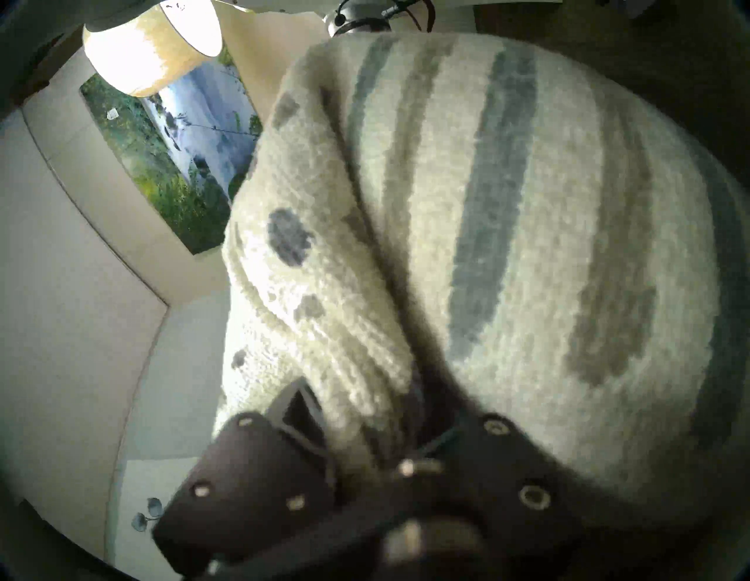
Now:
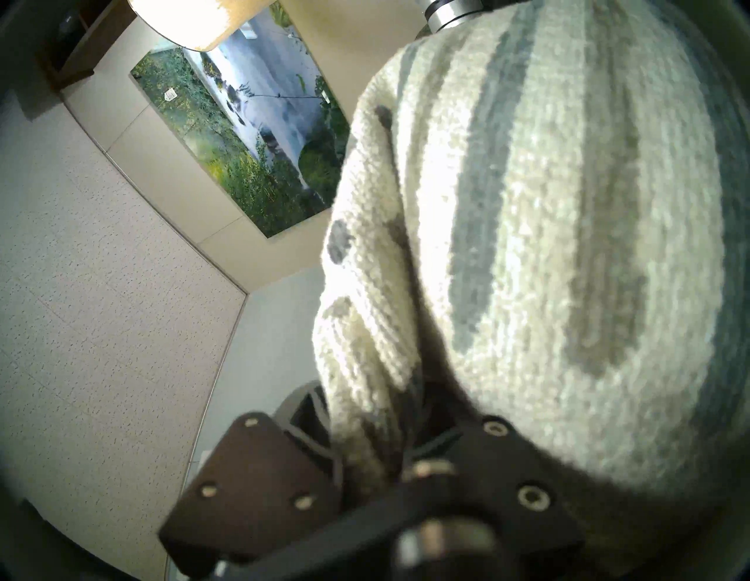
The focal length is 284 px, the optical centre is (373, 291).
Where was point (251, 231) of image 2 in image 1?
[177, 248]
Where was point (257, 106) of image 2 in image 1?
[192, 134]
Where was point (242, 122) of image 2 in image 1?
[177, 147]
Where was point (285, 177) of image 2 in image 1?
[214, 201]
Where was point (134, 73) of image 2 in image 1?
[83, 89]
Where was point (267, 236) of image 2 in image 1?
[194, 253]
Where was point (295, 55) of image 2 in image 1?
[233, 93]
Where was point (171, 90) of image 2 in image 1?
[114, 110]
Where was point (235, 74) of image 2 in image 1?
[175, 103]
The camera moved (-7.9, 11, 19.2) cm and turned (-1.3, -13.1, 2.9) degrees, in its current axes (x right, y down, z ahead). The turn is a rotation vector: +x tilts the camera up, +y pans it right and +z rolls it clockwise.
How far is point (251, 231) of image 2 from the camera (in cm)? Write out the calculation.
Match in image 1: (177, 248)
Lens distortion: too large to triangulate
Estimated depth ≈ 177.7 cm
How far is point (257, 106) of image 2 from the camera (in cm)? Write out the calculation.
Match in image 1: (192, 134)
Lens distortion: too large to triangulate
Estimated depth ≈ 125.9 cm
